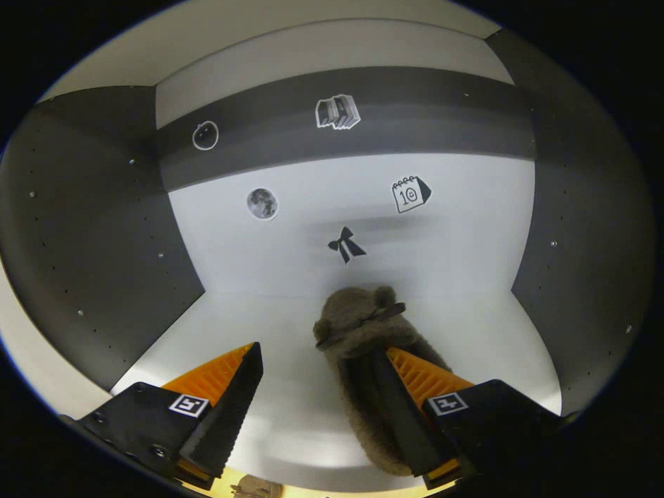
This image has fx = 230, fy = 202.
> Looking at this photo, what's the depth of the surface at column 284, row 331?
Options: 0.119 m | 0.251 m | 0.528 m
0.251 m
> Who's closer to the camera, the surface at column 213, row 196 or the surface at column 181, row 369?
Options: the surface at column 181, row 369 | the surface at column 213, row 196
the surface at column 181, row 369
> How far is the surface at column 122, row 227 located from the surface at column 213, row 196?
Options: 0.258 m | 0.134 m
0.134 m
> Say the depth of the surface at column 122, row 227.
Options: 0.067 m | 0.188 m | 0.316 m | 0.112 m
0.188 m
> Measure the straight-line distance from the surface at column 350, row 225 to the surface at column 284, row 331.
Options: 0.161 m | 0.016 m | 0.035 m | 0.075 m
0.161 m
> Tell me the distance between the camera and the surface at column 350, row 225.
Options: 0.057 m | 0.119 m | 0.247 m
0.247 m
